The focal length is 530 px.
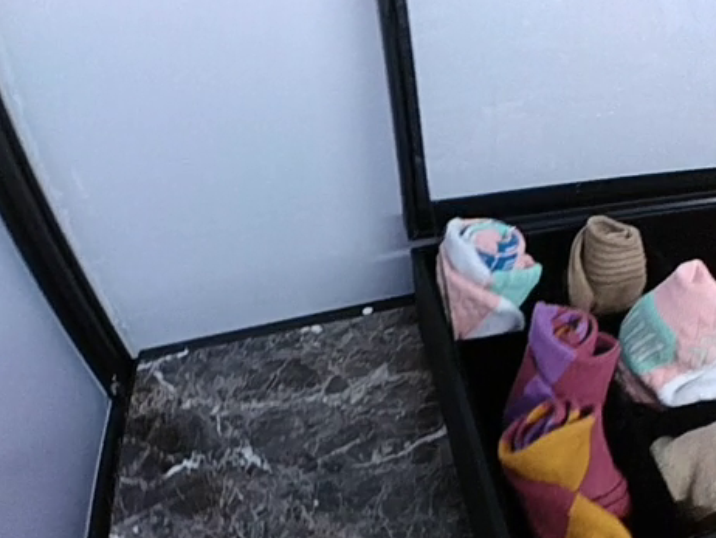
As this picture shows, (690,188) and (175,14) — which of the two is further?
(690,188)

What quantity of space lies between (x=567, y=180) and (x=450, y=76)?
0.408 ft

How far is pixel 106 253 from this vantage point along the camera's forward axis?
1.308 feet

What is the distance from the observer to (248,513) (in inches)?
11.66

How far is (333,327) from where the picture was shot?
1.357 ft

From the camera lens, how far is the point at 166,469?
0.330m

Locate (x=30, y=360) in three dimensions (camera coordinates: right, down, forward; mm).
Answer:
(-251, 65, 349)

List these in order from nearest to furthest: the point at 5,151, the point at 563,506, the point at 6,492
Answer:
the point at 563,506, the point at 6,492, the point at 5,151

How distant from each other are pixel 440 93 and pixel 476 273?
4.95 inches

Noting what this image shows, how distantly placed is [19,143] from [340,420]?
1.011 ft

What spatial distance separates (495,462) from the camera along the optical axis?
8.74 inches

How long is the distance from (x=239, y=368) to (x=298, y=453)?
9.6cm

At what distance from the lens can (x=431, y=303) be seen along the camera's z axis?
0.319 metres

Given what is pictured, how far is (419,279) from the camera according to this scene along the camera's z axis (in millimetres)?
333

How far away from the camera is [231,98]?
1.112ft

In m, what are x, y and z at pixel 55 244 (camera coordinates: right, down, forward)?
(-0.236, -0.023, 0.370)

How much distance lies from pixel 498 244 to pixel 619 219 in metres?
0.120

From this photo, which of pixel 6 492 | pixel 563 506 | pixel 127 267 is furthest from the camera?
pixel 127 267

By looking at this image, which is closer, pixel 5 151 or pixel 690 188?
pixel 5 151

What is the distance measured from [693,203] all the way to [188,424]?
41.4 centimetres

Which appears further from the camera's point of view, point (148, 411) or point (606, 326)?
point (148, 411)

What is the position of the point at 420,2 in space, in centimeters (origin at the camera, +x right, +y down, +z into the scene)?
(3.7, -16.5, 29.9)

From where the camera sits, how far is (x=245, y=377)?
387 mm
